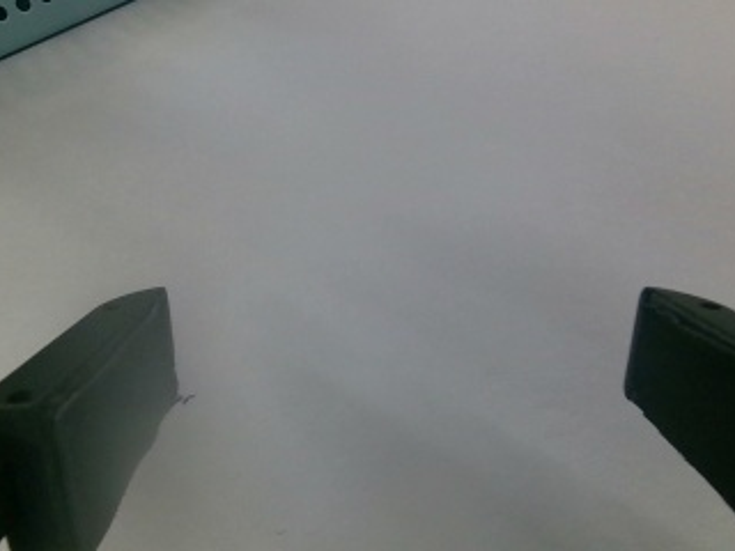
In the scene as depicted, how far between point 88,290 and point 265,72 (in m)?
0.153

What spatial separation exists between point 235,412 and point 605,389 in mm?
105

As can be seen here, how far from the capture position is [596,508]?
12.2 centimetres

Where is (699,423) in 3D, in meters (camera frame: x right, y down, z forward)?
(0.053, 0.024, 0.080)

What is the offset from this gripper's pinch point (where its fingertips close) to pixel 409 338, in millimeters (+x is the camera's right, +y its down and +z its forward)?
(8, 13, 43)

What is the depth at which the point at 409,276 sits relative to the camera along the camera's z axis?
0.171m

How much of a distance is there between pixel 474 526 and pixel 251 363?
0.253ft

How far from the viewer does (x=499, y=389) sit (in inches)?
5.64

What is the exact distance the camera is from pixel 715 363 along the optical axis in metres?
0.076

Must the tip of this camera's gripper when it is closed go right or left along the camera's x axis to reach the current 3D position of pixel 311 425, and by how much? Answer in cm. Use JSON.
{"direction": "left", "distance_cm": 2.1}

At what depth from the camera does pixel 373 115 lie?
0.232 meters

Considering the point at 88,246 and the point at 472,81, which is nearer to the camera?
the point at 88,246

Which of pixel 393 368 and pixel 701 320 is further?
pixel 393 368

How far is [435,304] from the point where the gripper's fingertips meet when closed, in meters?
0.053

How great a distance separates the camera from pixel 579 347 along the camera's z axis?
0.150 meters

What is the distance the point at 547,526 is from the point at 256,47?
275mm

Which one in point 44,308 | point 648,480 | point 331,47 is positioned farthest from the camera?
point 331,47

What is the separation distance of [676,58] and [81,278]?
28.5 centimetres

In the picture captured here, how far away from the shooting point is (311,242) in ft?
0.604

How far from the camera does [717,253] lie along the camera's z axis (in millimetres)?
169

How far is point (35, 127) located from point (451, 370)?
9.51 inches

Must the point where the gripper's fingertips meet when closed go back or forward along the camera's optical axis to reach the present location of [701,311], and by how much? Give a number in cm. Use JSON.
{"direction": "back", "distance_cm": 3.0}

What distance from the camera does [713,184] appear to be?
0.621 ft

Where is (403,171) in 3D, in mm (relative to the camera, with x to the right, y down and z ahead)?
(15, -43, 206)

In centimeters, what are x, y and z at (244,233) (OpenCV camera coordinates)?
(-4.7, -1.6, 18.9)

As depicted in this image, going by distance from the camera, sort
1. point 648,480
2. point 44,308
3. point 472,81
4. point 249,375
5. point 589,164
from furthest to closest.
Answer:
1. point 472,81
2. point 589,164
3. point 44,308
4. point 249,375
5. point 648,480

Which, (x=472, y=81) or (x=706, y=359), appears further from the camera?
(x=472, y=81)
